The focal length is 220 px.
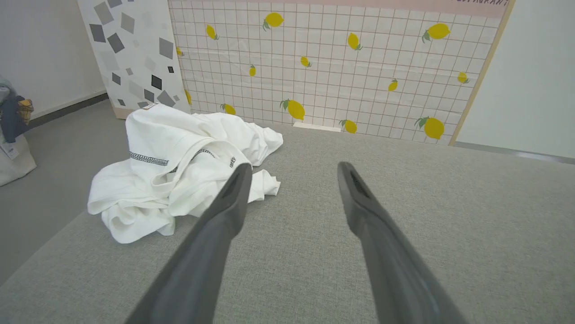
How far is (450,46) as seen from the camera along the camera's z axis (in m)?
0.74

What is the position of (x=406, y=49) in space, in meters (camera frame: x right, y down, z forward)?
(0.439, -0.378, 0.779)

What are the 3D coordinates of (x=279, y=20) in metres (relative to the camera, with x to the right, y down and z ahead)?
(-0.024, -0.513, 0.834)

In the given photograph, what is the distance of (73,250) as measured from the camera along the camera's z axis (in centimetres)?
24.4

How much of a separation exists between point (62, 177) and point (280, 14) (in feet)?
3.65

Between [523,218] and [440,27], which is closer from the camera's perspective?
[523,218]

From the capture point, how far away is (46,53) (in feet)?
3.85

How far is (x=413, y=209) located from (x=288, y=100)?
796 mm

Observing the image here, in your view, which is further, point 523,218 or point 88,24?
point 88,24

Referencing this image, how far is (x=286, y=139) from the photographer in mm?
450

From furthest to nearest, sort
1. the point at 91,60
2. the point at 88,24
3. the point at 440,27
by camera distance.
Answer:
the point at 91,60
the point at 88,24
the point at 440,27

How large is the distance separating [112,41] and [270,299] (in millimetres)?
1367

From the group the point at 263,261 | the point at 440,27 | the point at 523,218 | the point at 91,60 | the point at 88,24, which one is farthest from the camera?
the point at 91,60

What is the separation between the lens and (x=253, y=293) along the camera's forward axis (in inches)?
8.02

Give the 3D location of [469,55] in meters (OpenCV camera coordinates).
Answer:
(0.643, -0.345, 0.737)

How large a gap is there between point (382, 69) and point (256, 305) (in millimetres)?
882

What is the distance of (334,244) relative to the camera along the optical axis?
0.793ft

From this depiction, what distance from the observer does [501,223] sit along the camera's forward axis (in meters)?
0.26

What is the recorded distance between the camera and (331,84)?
2.984 ft

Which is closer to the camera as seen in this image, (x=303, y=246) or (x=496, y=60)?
(x=303, y=246)

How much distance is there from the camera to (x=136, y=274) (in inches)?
8.61

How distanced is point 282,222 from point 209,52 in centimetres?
94.2

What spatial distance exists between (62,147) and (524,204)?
1.67 m
